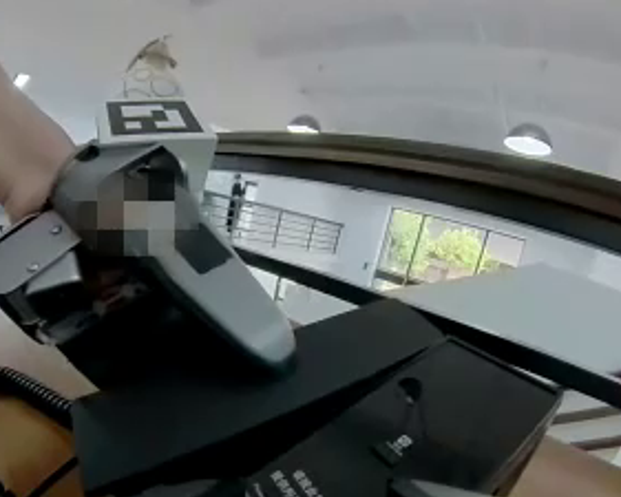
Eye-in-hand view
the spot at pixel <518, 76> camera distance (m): 3.82
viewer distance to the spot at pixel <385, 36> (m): 4.22
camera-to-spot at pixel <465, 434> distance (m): 0.12
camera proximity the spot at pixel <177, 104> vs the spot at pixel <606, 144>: spot at pixel <177, 104>
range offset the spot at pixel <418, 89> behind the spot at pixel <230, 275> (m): 4.80
